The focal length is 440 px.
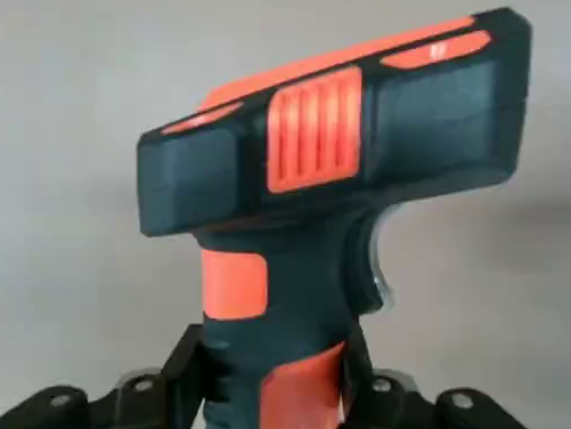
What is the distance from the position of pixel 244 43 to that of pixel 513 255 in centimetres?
28.3

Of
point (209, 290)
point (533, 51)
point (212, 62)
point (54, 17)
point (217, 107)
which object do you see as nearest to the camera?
point (217, 107)

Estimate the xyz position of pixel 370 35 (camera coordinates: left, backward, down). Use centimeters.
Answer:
(-6.9, -34.8, -14.3)

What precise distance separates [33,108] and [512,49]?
19.50 inches

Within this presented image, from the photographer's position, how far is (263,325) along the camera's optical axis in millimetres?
122

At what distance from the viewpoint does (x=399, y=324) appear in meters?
0.38

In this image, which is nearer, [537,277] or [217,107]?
[217,107]

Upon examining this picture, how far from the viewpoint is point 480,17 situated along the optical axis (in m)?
0.09

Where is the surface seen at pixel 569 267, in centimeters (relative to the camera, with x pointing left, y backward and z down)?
(-21.4, -32.6, 4.0)

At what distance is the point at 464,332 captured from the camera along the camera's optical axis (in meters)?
0.36

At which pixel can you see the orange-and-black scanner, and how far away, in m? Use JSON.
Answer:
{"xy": [331, 137], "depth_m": 0.092}

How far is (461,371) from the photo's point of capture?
1.197ft

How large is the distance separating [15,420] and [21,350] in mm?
501

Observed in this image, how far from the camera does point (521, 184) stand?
33.0 centimetres

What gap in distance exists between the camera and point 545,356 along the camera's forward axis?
34.2 cm

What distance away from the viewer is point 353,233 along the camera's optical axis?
0.395ft

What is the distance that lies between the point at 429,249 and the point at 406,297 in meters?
0.04

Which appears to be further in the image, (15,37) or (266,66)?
(15,37)
